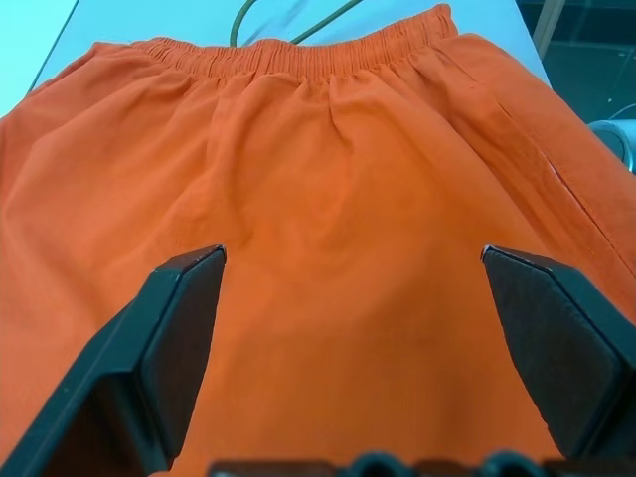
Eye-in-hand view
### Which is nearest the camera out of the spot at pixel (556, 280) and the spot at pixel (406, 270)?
The spot at pixel (556, 280).

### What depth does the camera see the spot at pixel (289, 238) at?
Roughly 19 centimeters.

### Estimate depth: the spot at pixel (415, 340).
Roughly 16 centimeters.

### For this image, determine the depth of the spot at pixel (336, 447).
Roughly 14 centimeters.

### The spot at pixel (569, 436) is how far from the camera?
Roughly 7 centimeters.

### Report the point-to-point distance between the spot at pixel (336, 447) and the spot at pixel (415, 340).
Roughly 5 centimeters.

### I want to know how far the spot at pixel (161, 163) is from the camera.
Roughly 24 centimeters.

